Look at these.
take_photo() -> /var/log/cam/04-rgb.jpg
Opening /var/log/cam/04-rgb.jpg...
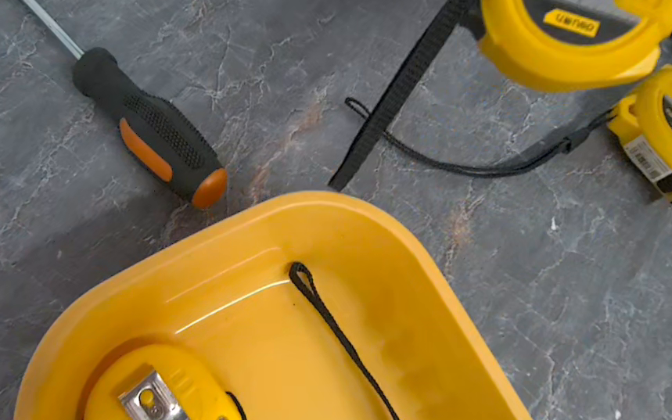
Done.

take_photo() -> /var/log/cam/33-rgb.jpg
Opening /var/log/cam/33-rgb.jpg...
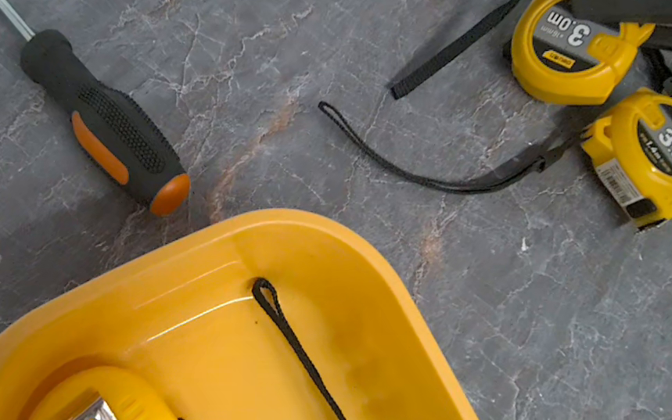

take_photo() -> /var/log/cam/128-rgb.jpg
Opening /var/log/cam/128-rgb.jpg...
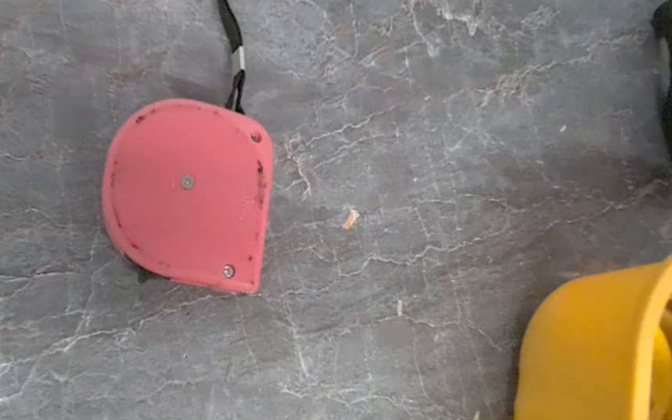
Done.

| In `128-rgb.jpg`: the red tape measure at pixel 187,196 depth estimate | 17 cm |
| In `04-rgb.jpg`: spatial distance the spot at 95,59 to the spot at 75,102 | 3 cm |
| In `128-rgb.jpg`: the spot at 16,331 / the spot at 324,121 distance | 14 cm |
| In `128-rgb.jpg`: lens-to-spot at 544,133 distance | 27 cm |
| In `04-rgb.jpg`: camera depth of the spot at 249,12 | 31 cm |
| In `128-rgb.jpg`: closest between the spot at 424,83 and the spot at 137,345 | the spot at 137,345 |
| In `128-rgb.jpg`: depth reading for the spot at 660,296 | 18 cm |
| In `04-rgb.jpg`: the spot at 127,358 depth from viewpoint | 20 cm |
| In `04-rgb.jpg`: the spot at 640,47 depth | 18 cm |
